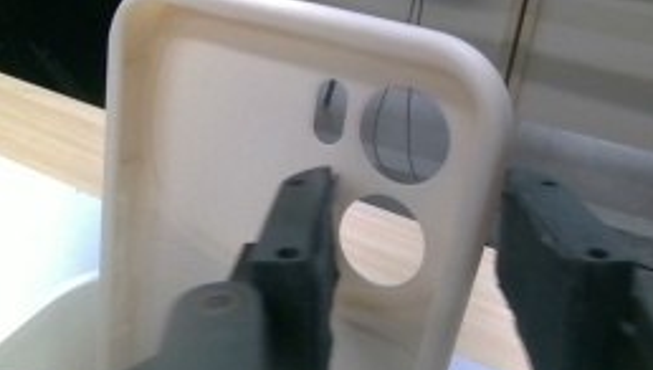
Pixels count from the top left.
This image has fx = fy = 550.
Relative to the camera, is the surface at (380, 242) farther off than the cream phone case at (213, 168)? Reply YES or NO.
YES
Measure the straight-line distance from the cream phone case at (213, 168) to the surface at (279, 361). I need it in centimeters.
5.5cm
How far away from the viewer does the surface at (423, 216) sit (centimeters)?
10.1cm
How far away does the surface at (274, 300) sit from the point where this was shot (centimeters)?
7.2cm
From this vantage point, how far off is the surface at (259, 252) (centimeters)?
7.3cm
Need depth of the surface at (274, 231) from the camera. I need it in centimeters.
7.7cm
